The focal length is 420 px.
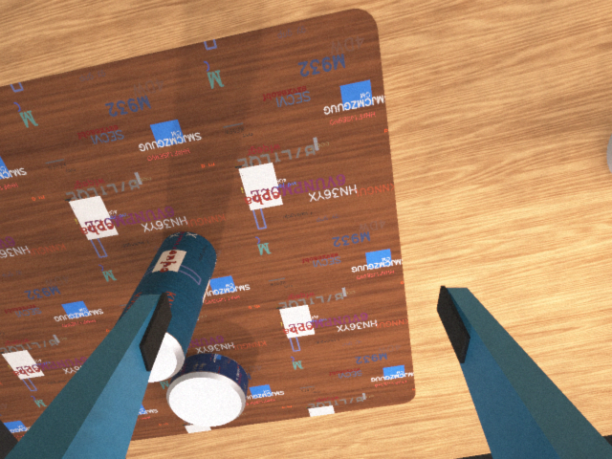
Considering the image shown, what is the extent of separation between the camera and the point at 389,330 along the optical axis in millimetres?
449

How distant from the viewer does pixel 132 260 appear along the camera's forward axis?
15.92 inches

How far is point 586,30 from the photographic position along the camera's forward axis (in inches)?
12.23

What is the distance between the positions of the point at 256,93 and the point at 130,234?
0.178 meters

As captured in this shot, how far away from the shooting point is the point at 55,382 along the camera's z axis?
1.588 ft

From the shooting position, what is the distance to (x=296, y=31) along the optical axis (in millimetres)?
309

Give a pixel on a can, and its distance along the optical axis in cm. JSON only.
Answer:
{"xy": [185, 290], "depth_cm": 31.9}

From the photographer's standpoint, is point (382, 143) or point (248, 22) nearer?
point (248, 22)

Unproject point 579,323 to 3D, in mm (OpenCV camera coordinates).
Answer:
(292, 100, 447)

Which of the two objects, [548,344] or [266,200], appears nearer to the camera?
[266,200]

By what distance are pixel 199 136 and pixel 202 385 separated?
10.15 inches

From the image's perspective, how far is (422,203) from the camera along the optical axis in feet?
1.239

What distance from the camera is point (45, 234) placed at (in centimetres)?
39.0

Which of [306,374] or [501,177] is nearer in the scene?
[501,177]

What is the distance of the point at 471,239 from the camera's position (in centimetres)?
39.6

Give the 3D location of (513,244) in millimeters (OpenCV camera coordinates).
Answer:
(197, 14, 399)

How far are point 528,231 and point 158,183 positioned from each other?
13.41 inches

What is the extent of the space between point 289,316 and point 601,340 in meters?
0.342
